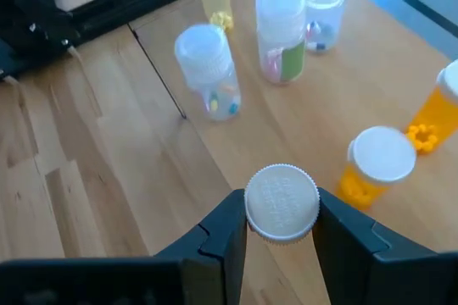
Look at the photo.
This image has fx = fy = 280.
- between the ribbed white cap and the green label which is further from camera
- The green label
- Confirm or deny: the ribbed white cap is wider than 1 cm.
- Yes
- Compute the norm of the vector from the green label at column 293, row 62 to the ribbed white cap at column 282, row 202. A rough figure will do.
- 14 cm
